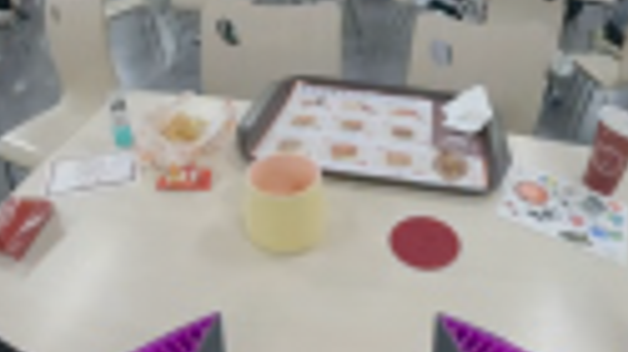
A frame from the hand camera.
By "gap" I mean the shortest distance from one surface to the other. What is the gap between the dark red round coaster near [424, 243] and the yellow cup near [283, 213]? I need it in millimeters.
84
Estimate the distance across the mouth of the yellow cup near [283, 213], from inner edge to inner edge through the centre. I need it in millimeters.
78
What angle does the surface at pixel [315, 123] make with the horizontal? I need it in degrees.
2
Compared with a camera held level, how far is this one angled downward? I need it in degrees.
38
